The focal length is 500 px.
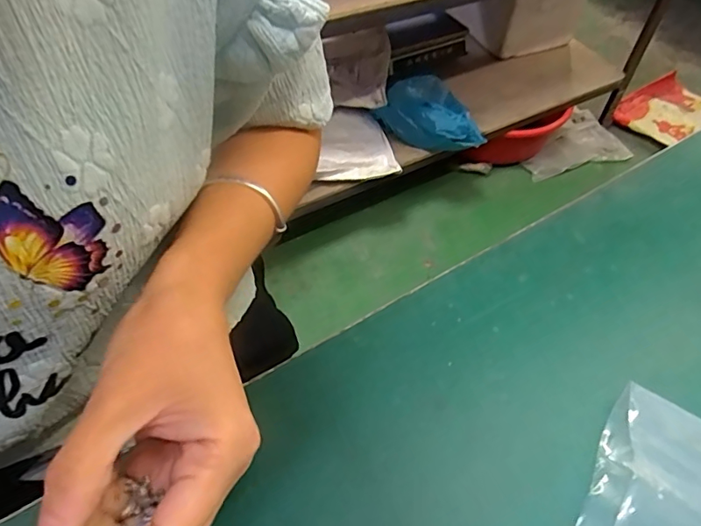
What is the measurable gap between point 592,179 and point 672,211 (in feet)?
4.13

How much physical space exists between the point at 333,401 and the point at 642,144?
5.628 ft

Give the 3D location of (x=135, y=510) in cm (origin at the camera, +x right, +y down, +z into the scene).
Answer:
(-8.1, 9.4, 19.5)

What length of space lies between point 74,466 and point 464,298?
0.23 metres

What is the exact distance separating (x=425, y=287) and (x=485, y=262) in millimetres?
50

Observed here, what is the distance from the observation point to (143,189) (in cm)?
22.6

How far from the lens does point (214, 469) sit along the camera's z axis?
0.18m

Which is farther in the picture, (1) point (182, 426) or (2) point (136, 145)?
(2) point (136, 145)

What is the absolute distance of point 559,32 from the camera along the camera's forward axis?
1.49 m

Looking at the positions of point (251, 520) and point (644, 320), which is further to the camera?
point (644, 320)

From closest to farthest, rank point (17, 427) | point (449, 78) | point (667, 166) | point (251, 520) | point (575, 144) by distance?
point (251, 520) → point (17, 427) → point (667, 166) → point (449, 78) → point (575, 144)

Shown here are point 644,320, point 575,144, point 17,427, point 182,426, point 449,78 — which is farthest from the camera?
point 575,144

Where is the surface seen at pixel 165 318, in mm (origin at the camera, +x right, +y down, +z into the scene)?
(-74, 22, 204)

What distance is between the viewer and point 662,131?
1.62 meters

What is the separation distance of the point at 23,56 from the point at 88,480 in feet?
0.47

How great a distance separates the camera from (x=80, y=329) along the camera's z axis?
0.24 m

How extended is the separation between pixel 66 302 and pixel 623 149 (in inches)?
67.12

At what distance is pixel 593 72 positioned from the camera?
149.8 cm

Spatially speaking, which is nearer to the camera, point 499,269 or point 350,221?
point 499,269

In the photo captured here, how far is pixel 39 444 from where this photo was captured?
306 mm

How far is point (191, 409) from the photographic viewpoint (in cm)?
18.6

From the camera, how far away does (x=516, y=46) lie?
1476 mm

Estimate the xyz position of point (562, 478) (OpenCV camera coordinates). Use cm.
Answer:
(11.1, 11.2, 25.4)
